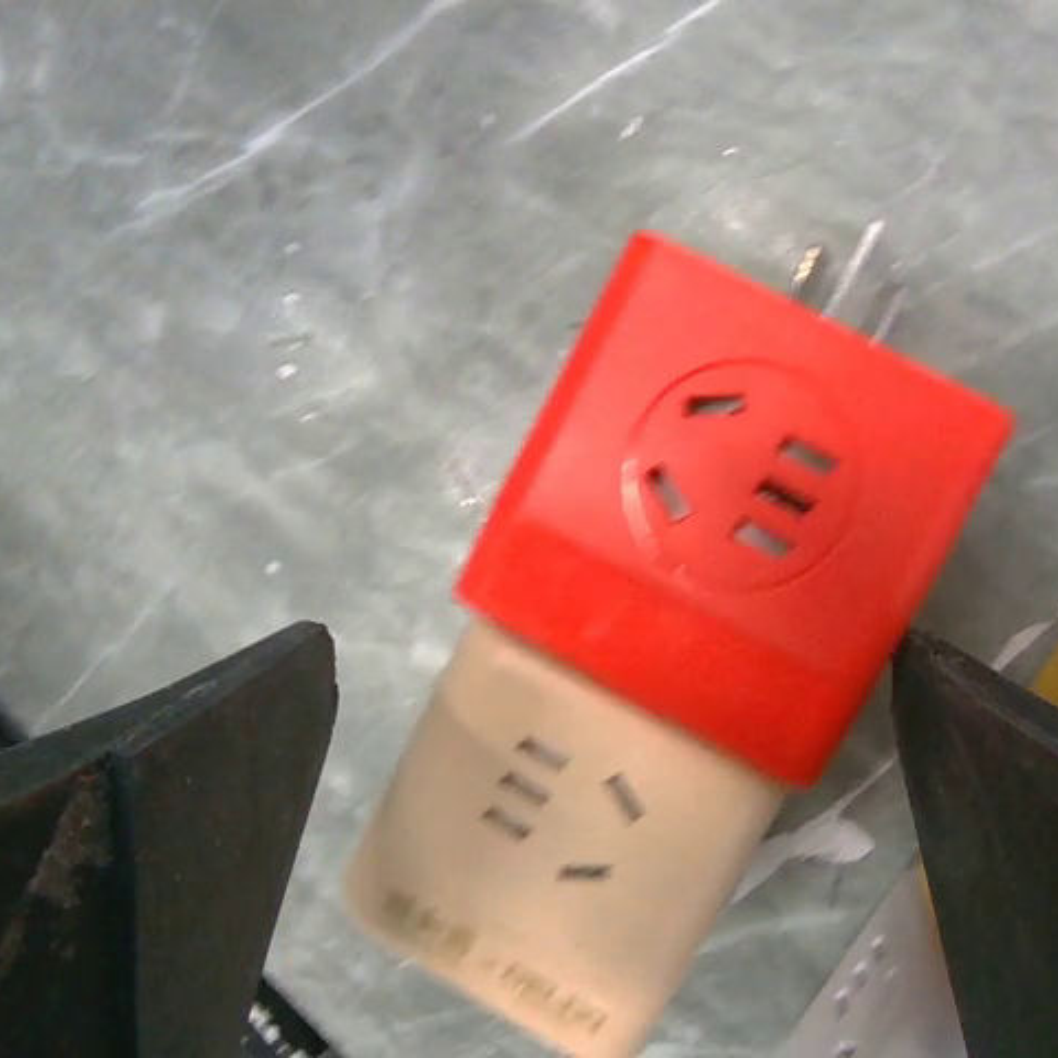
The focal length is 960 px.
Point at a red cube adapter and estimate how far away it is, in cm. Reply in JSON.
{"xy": [754, 468], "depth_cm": 12.9}
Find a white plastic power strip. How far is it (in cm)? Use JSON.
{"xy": [884, 1015], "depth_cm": 20.4}
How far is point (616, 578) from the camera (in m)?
0.132
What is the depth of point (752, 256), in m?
0.186
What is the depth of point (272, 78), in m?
0.199
